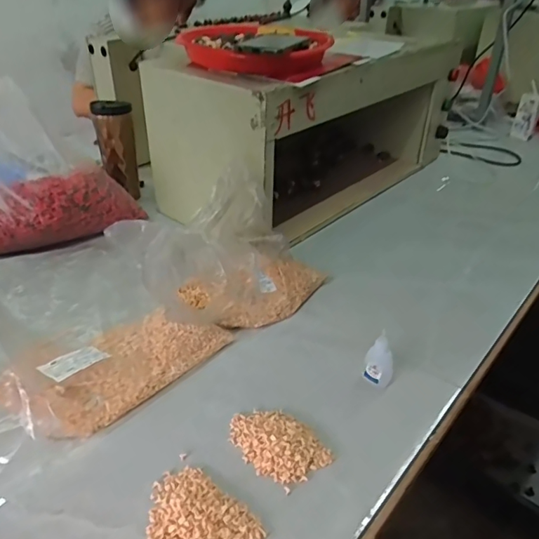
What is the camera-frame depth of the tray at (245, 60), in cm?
79.4
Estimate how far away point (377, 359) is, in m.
0.566
